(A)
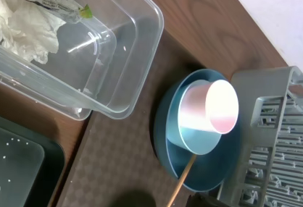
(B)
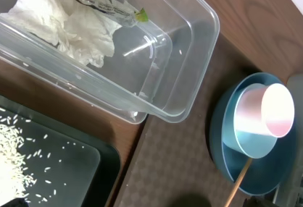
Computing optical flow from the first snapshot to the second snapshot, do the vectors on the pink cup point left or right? right
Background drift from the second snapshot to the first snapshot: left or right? left
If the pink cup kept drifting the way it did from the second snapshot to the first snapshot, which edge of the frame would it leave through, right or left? left
